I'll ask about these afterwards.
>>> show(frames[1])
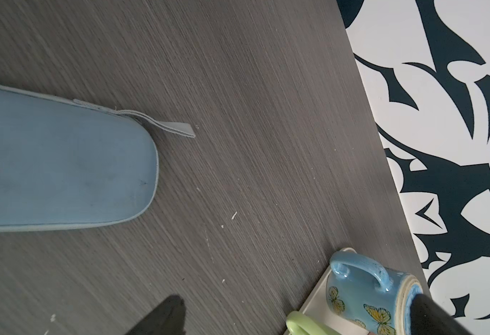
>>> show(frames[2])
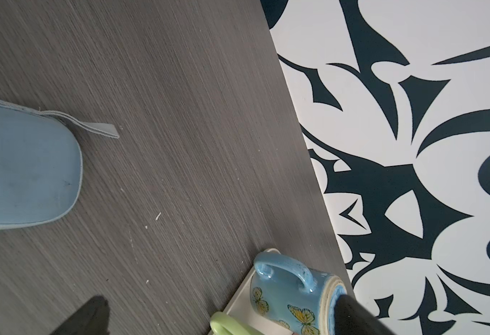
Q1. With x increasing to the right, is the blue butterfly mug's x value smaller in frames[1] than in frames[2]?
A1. no

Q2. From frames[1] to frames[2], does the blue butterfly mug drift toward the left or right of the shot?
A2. left

